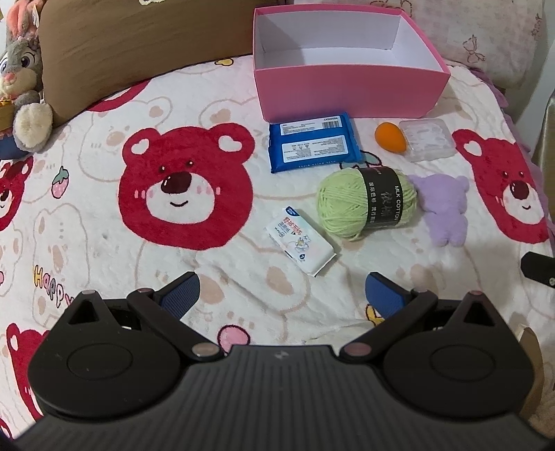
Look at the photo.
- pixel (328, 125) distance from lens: 36.3 cm.
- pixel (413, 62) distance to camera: 37.2 cm.
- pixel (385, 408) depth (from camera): 4.0 cm.
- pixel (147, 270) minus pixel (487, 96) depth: -5.2 cm.
